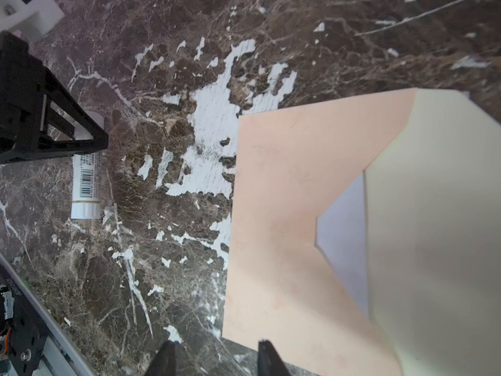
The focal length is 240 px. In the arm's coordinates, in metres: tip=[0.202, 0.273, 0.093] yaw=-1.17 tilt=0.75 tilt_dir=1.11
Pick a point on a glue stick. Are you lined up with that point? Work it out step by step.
Glue stick: at (86, 188)
Going straight down, the gripper lands at: (277, 282)
Offset right in the image ≈ -0.194 m
Offset up in the image ≈ 0.070 m
Image right, in the arm's axes = (cos(yaw), sin(yaw)) = (cos(-1.17), sin(-1.17)) = (0.390, -0.921)
Image up, in the arm's axes = (-sin(yaw), cos(yaw)) = (0.921, 0.390)
Move = offset right · image right + offset up · image up = -0.194 · (0.390, -0.921) + 0.070 · (0.921, 0.390) = (-0.011, 0.206) m
New position = tip + move = (0.202, 0.273) + (-0.011, 0.206) = (0.191, 0.479) m
Length of the move = √((-0.011)² + 0.206²) = 0.206 m
Lined up (within 0.02 m)? 0.206 ≥ 0.02, so no
